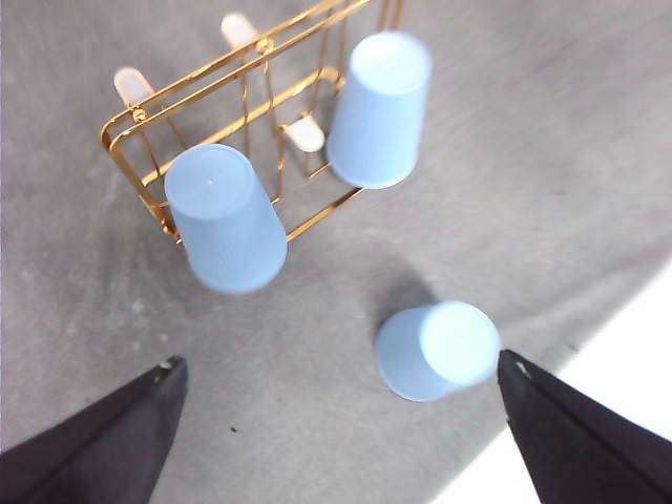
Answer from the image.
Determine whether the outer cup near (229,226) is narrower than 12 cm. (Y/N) Y
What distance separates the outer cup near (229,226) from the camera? Its depth is about 30.9 cm.
